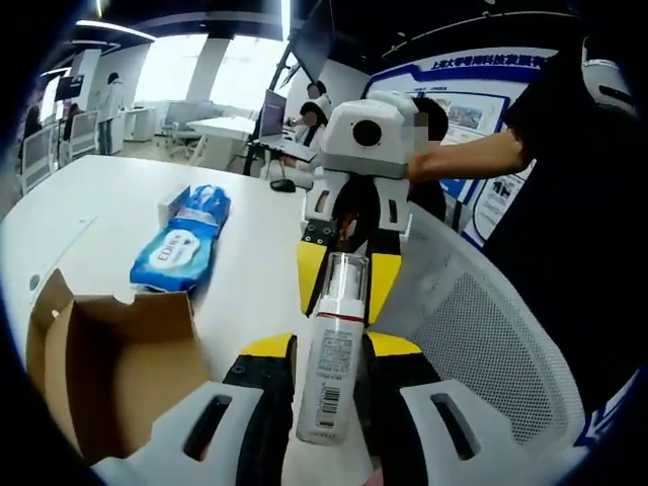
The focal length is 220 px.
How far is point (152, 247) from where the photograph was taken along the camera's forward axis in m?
0.25

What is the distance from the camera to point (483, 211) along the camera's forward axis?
1222mm

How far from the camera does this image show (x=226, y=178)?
2.139 feet

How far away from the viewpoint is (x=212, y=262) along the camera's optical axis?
0.33m

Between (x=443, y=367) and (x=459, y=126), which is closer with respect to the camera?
(x=443, y=367)

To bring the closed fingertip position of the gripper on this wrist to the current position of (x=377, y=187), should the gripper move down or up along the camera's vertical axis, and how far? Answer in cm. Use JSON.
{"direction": "up", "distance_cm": 9.6}

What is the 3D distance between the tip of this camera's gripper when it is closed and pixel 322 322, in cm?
1.4

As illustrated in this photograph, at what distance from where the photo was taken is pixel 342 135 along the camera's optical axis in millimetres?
156

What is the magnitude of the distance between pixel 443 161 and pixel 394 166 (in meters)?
0.14

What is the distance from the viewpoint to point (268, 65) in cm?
314.3

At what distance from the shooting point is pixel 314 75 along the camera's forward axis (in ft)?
2.90

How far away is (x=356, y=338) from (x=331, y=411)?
4.5cm

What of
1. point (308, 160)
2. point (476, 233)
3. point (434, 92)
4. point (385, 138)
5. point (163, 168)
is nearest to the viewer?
point (385, 138)

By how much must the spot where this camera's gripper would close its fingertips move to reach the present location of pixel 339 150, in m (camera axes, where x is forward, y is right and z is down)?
(0.041, 0.009, -0.125)

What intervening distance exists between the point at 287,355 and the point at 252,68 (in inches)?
196.00

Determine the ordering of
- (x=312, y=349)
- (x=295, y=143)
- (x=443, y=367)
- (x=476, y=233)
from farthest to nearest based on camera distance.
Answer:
1. (x=476, y=233)
2. (x=295, y=143)
3. (x=443, y=367)
4. (x=312, y=349)

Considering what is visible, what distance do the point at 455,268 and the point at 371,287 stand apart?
199 millimetres

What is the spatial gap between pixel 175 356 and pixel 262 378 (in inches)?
8.25

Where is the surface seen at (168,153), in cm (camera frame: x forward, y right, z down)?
(260.9, -277.5, -148.0)

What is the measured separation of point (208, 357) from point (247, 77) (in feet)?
16.04

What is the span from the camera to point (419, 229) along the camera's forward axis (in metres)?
0.32

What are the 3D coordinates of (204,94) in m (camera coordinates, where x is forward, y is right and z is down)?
(3.127, -2.720, -3.099)

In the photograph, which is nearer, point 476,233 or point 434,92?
point 476,233

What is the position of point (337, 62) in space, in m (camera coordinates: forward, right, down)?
(3.368, 0.118, -3.788)

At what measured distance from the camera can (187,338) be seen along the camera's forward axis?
0.662 feet

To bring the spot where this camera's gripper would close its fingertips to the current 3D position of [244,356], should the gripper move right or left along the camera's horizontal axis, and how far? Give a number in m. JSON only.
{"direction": "left", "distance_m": 0.037}

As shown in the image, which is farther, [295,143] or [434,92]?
[434,92]
